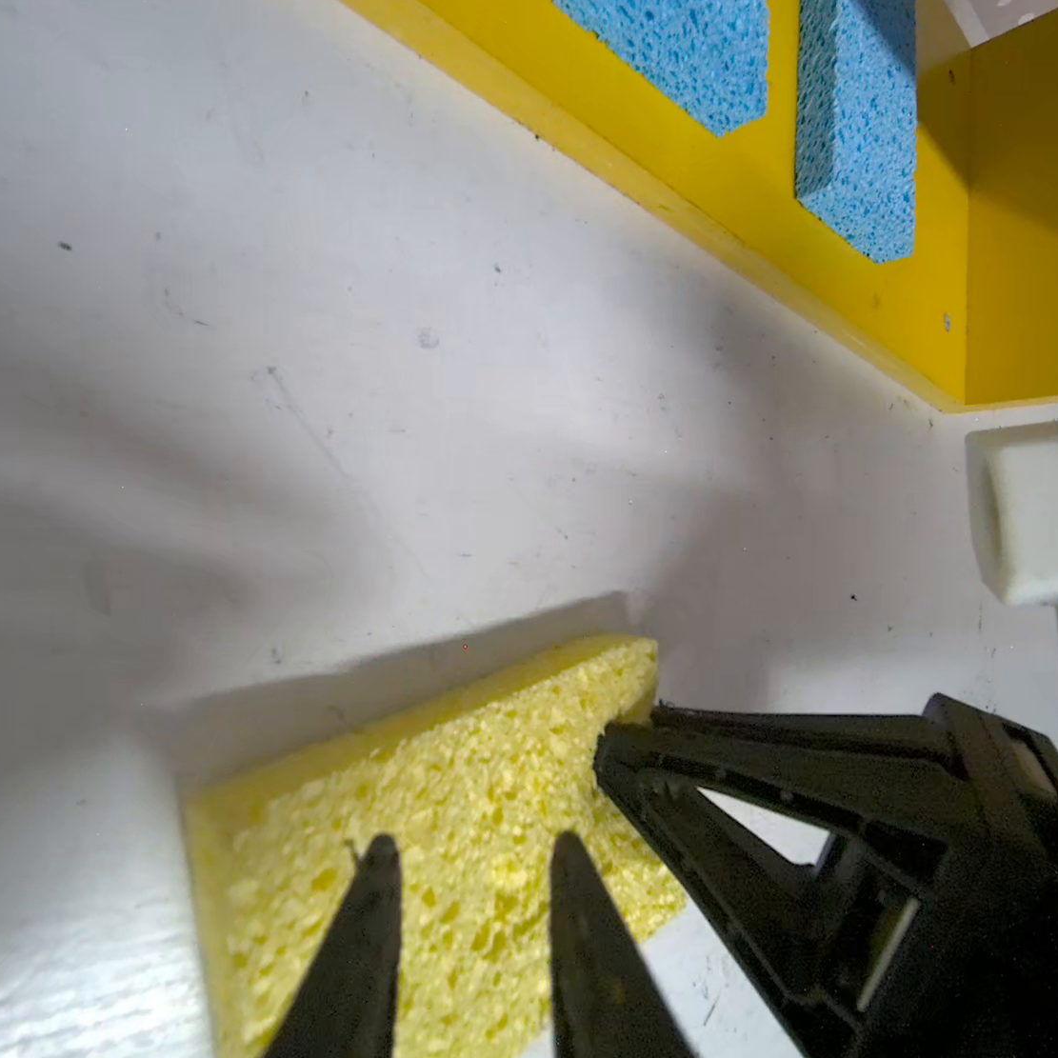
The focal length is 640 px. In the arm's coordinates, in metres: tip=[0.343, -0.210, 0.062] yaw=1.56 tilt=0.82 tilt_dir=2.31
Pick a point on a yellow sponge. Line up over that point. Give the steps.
Yellow sponge: pixel (467, 777)
Where the gripper would land: (346, 790)
Error right in the picture: about 0.030 m
Error up in the picture: about -0.005 m (as if seen from straight overhead; perspective puts the point's pixel above the landing spot)
Picture right, in the arm's axes = (cos(yaw), sin(yaw)) = (cos(1.56), sin(1.56)) = (0.011, 1.000)
Picture up, in the arm's axes = (-sin(yaw), cos(yaw)) = (-1.000, 0.011)
Move = error right * picture right + error up * picture up = 0.030 * (0.011, 1.000) + (-0.005) * (-1.000, 0.011) = (0.005, 0.030) m
Target = tip + move = (0.343, -0.210) + (0.005, 0.030) = (0.348, -0.180) m
Distance to move = sqrt(0.005^2 + 0.030^2) = 0.030 m
Lined up before moving (within 0.02 m)? 0.030 >= 0.02, so no
